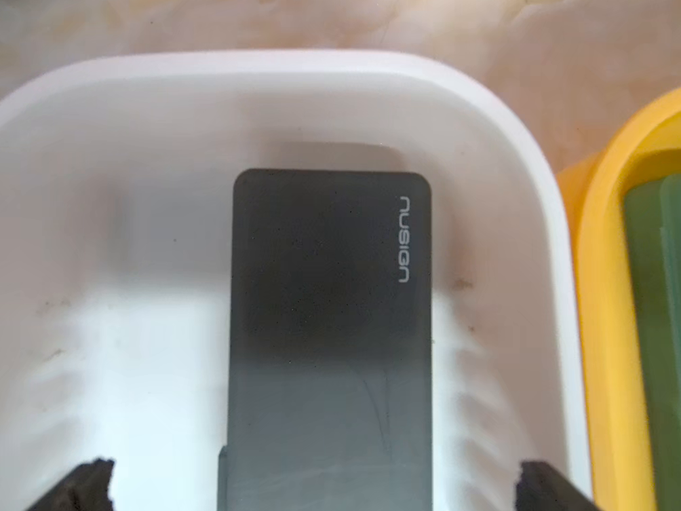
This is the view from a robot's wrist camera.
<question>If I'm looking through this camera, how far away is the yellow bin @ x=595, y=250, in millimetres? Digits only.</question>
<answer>124</answer>
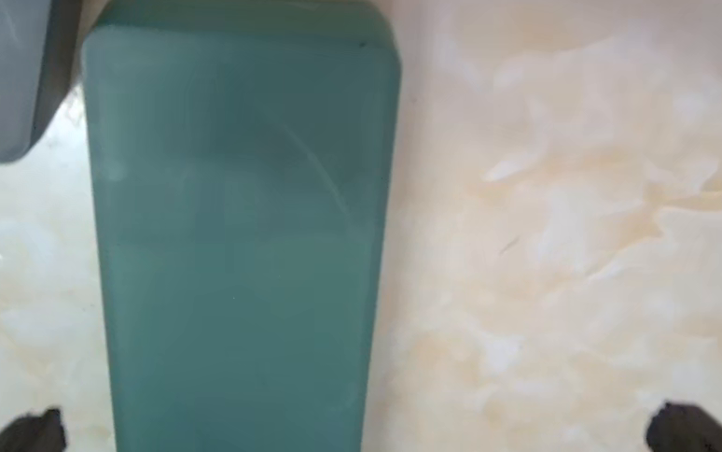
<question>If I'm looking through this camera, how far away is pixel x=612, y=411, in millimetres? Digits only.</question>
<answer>238</answer>
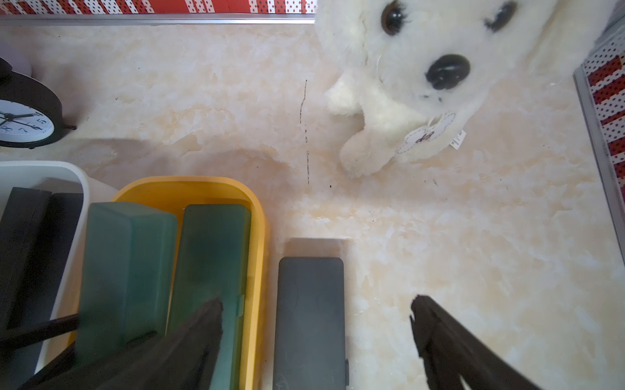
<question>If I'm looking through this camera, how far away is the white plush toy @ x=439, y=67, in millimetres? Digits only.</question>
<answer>112</answer>
